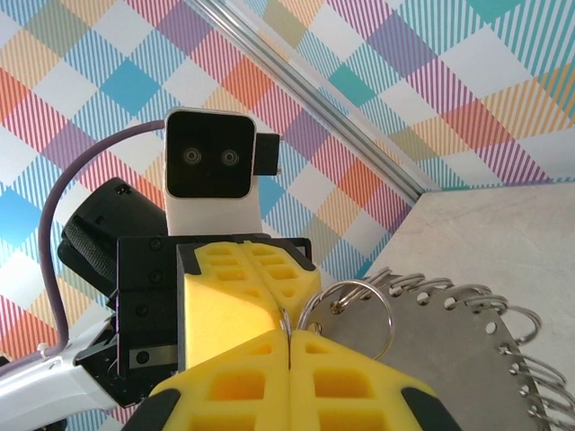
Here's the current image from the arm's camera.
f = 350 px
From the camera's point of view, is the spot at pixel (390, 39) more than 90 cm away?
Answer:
No.
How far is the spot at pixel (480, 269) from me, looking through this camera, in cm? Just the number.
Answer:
52.3
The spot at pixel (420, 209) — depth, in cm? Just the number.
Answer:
78.4
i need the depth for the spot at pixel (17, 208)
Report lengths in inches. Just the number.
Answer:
27.1
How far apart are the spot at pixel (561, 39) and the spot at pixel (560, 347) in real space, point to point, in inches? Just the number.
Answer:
12.7
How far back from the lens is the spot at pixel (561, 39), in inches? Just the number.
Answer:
14.5
